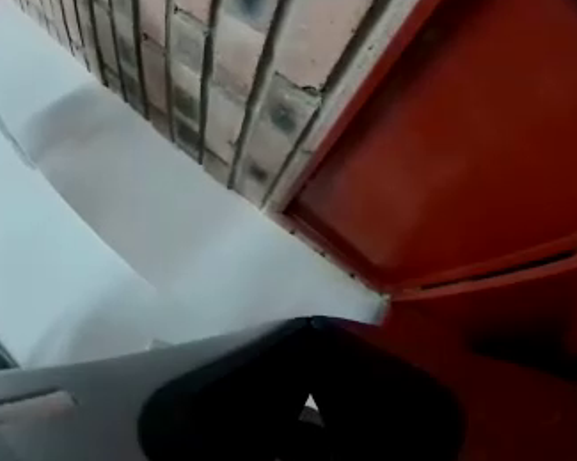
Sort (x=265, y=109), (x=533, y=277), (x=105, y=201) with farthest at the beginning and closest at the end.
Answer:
(x=105, y=201) > (x=265, y=109) > (x=533, y=277)

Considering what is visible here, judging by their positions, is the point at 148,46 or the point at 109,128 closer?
the point at 148,46

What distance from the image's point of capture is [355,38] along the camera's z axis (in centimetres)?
14.6

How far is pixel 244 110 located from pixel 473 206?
0.24 meters

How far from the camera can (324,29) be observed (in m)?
0.15

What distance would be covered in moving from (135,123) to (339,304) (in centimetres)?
45.0

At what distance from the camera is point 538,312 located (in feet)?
0.67

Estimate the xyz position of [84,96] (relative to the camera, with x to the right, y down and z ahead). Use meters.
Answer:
(-0.377, -0.225, 0.387)

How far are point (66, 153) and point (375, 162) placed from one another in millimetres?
462

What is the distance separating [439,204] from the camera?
199mm

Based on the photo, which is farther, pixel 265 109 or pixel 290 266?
pixel 290 266

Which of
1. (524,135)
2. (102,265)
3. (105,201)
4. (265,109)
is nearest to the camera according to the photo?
(524,135)

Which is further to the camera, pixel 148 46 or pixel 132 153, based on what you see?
pixel 132 153

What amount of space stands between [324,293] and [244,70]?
0.33 m

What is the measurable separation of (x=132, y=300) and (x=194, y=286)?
0.13 m

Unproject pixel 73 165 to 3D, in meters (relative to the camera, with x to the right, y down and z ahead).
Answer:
(-0.341, -0.089, 0.358)

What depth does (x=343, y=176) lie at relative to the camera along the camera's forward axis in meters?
0.25

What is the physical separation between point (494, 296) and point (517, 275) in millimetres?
62

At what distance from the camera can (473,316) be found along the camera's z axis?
0.915 feet

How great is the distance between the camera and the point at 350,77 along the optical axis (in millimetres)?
172

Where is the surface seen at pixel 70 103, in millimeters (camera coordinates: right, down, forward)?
(-397, -208, 376)

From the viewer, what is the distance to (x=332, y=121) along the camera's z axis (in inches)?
8.43

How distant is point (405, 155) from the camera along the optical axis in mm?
183
